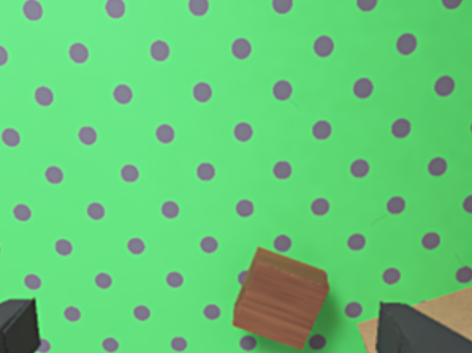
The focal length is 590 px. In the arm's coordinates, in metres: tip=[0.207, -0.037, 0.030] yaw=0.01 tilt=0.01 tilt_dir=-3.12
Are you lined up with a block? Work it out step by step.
Block: pixel (279, 298)
Going straight down, the gripper lands at: (222, 234)
Error right in the picture ≈ 0.024 m
Error up in the picture ≈ -0.020 m
Picture right, in the arm's axes = (cos(yaw), sin(yaw)) = (cos(0.01), sin(0.01)) = (1.000, 0.010)
Picture up, in the arm's axes = (-sin(yaw), cos(yaw)) = (-0.010, 1.000)
Move = error right · picture right + error up · picture up = 0.024 · (1.000, 0.010) + (-0.020) · (-0.010, 1.000) = (0.024, -0.020) m
Goal = tip + move = (0.207, -0.037) + (0.024, -0.020) = (0.231, -0.057) m
Length of the move = √(0.024² + (-0.020)²) = 0.031 m
Lined up (within 0.02 m)? 0.031 ≥ 0.02, so no
